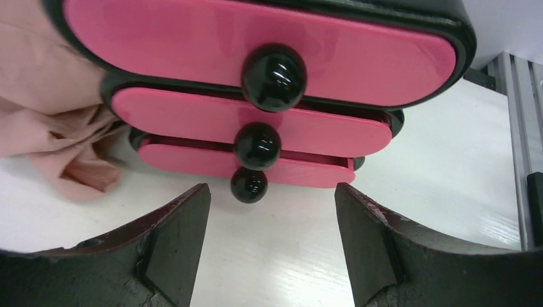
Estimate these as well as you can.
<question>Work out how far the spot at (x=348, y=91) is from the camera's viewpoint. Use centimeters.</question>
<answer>Approx. 14 cm.</answer>
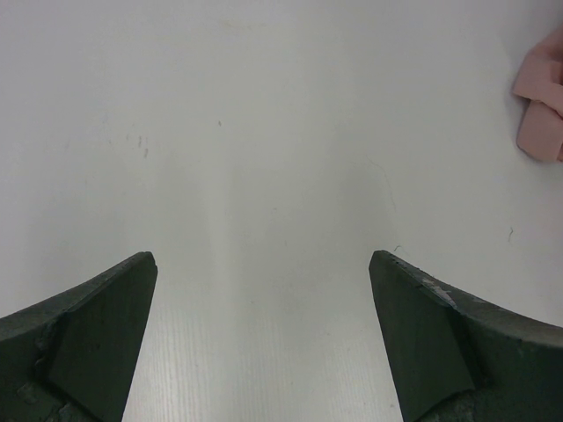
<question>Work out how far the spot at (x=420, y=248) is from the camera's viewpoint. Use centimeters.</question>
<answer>Approx. 43 cm.</answer>
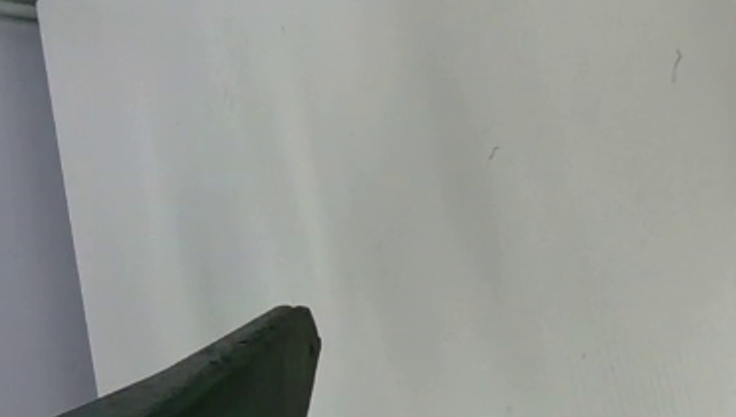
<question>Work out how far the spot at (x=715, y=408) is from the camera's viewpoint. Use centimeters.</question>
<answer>Approx. 41 cm.</answer>
